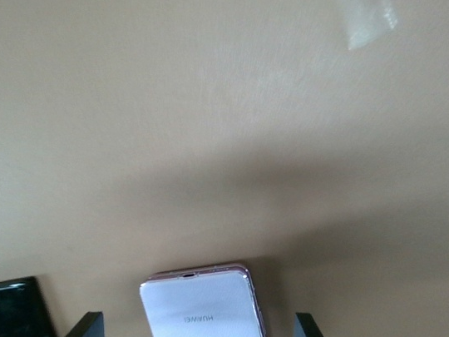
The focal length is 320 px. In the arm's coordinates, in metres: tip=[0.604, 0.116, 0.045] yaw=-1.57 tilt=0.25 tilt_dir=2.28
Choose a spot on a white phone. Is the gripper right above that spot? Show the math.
White phone: at (203, 311)
Spot straight below the gripper: (214, 284)
Offset right in the image: about -0.007 m
Offset up in the image: about -0.020 m
Image right, in the arm's axes = (cos(yaw), sin(yaw)) = (cos(-1.57), sin(-1.57)) = (0.001, -1.000)
Image up, in the arm's axes = (-sin(yaw), cos(yaw)) = (1.000, 0.001)
Move = offset right * image right + offset up * image up = -0.007 * (0.001, -1.000) + (-0.020) * (1.000, 0.001) = (-0.020, 0.007) m
New position = tip + move = (0.604, 0.116) + (-0.020, 0.007) = (0.584, 0.123) m
Length of the move = sqrt((-0.020)^2 + 0.007^2) = 0.021 m
Lined up (within 0.02 m)? 0.021 >= 0.02, so no
